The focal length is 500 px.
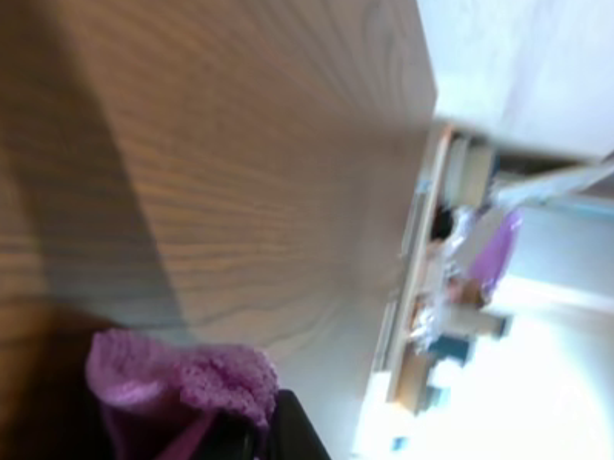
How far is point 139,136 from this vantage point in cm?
15.9

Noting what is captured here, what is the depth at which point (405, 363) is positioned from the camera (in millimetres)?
1275

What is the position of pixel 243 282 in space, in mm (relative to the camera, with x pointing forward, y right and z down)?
(264, -34, 28)

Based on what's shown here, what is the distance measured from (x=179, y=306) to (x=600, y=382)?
8.690 feet

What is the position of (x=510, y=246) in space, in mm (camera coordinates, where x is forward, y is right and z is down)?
(1794, 692, 59)

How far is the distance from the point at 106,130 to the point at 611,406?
273.3 cm

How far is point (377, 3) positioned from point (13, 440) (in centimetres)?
38.2

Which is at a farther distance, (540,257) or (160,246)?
(540,257)

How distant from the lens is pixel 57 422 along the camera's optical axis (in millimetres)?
148

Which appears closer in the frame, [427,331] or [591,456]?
[427,331]

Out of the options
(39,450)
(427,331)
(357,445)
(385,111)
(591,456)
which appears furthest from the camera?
(591,456)

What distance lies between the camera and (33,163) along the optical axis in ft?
0.396

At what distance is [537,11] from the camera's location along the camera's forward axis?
560 mm

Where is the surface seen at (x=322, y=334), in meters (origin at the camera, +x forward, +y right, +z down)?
(0.459, 0.013, 0.095)

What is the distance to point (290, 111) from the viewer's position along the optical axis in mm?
275

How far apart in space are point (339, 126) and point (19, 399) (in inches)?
11.35

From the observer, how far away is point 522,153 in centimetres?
129.8

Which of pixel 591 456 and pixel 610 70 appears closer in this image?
pixel 610 70

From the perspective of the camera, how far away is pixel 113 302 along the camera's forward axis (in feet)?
0.533

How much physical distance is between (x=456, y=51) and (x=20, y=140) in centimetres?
68.0

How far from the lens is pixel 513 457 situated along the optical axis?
2495mm

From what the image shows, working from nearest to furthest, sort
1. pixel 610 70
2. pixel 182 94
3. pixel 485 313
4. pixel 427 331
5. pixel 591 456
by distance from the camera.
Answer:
pixel 182 94 → pixel 610 70 → pixel 427 331 → pixel 485 313 → pixel 591 456

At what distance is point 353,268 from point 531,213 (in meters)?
2.312
